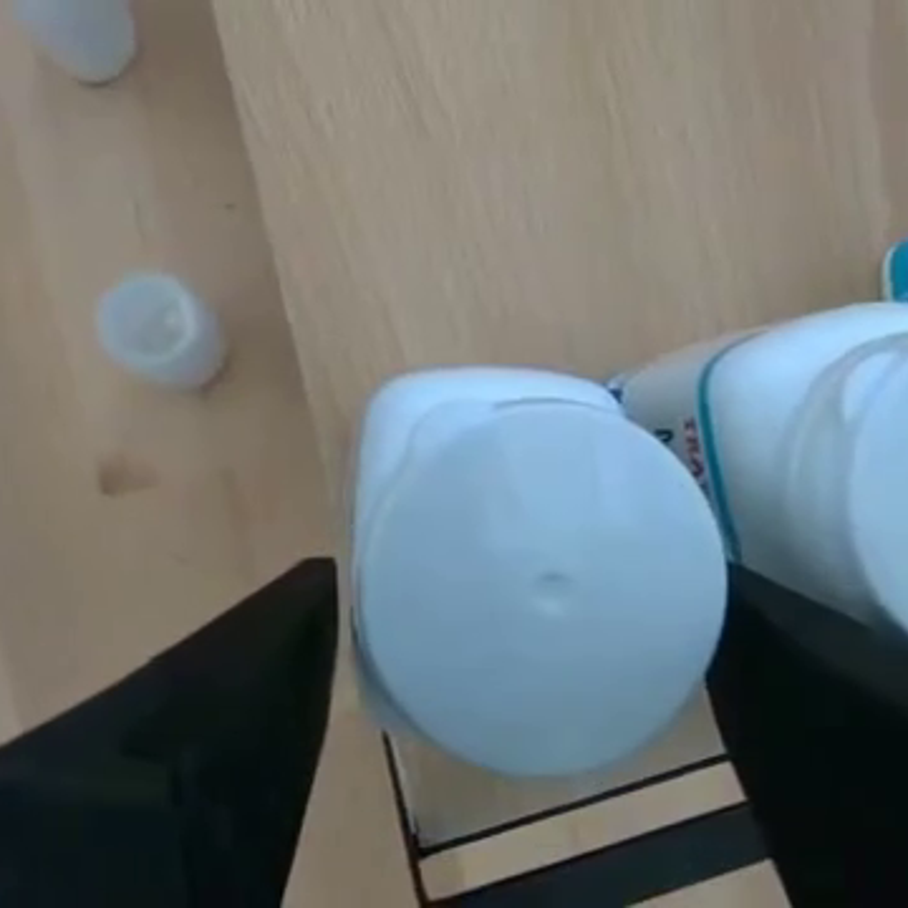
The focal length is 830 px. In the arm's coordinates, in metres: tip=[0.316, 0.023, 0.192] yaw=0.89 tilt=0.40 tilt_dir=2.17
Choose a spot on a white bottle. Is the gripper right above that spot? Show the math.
White bottle: pixel (535, 601)
Where the gripper would land: (519, 593)
Offset right in the picture ≈ -0.003 m
Offset up in the picture ≈ 0.002 m
Picture right, in the arm's axes = (cos(yaw), sin(yaw)) = (cos(0.89), sin(0.89)) = (0.629, 0.777)
Picture up, in the arm's axes = (-sin(yaw), cos(yaw)) = (-0.777, 0.629)
Move = offset right · picture right + offset up · picture up = -0.003 · (0.629, 0.777) + 0.002 · (-0.777, 0.629) = (-0.003, -0.001) m
Target = tip + move = (0.316, 0.023) + (-0.003, -0.001) = (0.313, 0.022) m
Length of the move = √((-0.003)² + (-0.001)²) = 0.003 m
Lined up (within 0.02 m)? 0.003 < 0.02, so yes
